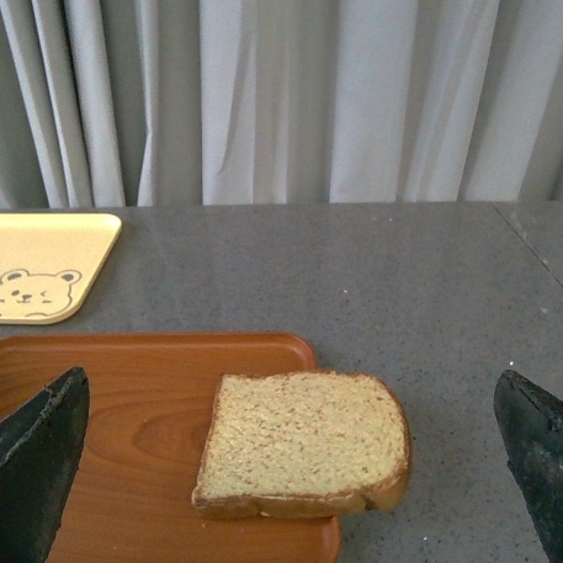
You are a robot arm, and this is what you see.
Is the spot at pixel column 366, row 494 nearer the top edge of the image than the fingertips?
no
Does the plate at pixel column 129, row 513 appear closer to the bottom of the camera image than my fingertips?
yes
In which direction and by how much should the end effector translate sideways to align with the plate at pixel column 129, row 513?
left by 9cm
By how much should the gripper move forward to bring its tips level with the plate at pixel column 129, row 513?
13cm
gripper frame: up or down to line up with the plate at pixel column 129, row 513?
down
